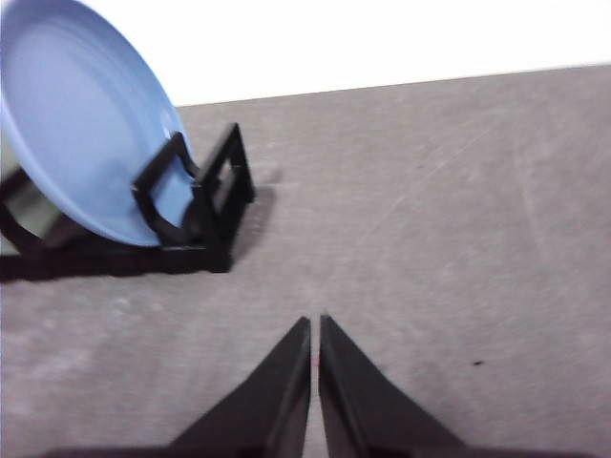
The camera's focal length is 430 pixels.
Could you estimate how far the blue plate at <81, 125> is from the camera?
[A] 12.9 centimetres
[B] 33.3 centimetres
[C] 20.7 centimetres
[B]

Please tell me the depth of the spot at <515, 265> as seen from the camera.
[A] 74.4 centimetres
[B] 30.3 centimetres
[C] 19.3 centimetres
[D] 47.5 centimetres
[B]

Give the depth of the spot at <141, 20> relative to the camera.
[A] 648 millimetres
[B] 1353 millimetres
[A]

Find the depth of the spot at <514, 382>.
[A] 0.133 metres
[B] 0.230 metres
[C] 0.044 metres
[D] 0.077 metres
[B]

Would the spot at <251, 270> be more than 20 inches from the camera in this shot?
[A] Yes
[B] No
[B]

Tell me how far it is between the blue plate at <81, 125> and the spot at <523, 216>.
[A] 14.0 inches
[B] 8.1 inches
[A]

